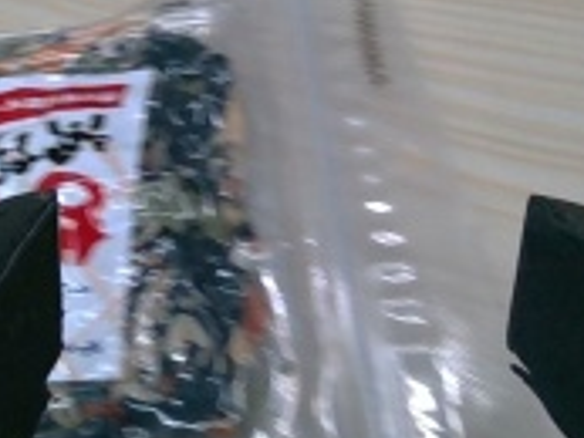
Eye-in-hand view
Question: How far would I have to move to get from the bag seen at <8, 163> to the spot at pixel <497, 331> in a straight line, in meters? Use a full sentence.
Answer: The segment joining the bag seen at <8, 163> and the spot at pixel <497, 331> has a length of 0.131 m.

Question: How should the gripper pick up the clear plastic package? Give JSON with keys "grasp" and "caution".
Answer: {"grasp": "pinch a fold of the loose, empty clear plastic", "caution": "use light force and avoid squeezing the filled part, since the contents could get crushed"}

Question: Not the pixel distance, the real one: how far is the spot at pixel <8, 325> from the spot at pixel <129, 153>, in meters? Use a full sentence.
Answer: The spot at pixel <129, 153> lies at a distance from the spot at pixel <8, 325> of about 0.119 m.

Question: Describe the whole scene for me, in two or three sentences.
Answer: A clear plastic bag lies on a pale surface with faint wood-like streaks, its left part filled with a dark mix that has orange and tan bits. A white label with red and black print is on the left, and the right part of the plastic looks empty and shiny. Two black gripper fingers show at the left and right edges, and the image is somewhat blurry.

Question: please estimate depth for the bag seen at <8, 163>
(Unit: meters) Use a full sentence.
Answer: The range from the camera to the bag seen at <8, 163> is 0.193 m.

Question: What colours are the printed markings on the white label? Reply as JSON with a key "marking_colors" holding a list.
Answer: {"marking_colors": ["red", "black"]}

